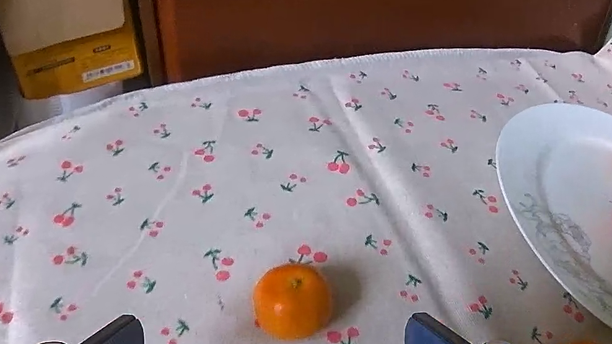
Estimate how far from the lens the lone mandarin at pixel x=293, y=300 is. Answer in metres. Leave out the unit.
0.180
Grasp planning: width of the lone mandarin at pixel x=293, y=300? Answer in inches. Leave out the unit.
1.3
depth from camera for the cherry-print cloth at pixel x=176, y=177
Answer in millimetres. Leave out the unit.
253
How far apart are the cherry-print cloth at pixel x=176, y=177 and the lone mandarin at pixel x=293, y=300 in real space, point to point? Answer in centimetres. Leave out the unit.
11.0
